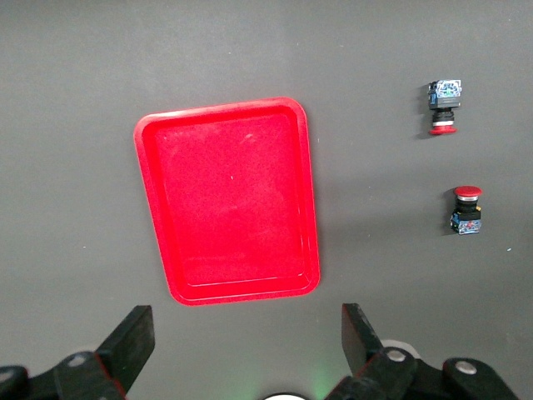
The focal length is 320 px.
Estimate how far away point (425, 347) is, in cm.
61.7
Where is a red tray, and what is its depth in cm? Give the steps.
Position in the image: (226, 168)
Opposite edges: (217, 106), (243, 300)
Size in the image = √((243 − 217)² + (300 − 106)²) = 196 px
Real size ≈ 33.1 cm
Distance = focal length × real size ÷ size in the image = 320 × 33.1 ÷ 196 = 54.0 cm
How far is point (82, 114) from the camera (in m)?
0.508
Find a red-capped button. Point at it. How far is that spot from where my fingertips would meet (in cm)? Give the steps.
Where the fingertips would meet: pixel (248, 325), depth ≈ 16.4 cm
Red-capped button: pixel (463, 191), depth ≈ 52.0 cm
Ahead = object depth − fingertip depth = 52.0 − 16.4 = 35.6 cm
Right of the fingertips ≈ 32.6 cm
Down from the fingertips ≈ -8.2 cm
Total distance = √(ahead² + right² + down²) = √(35.6² + 32.6² + (-8.2)²) = 49.0 cm
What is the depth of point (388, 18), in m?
0.466
